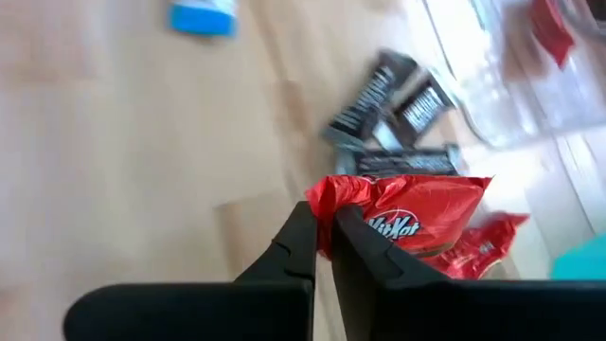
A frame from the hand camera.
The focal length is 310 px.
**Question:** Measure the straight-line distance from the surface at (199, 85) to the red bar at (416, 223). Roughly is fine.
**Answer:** 135mm

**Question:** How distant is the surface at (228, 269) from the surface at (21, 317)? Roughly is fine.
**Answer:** 86mm

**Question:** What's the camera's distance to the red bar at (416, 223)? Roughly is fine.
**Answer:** 115mm

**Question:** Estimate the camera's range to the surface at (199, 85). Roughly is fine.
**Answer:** 175mm

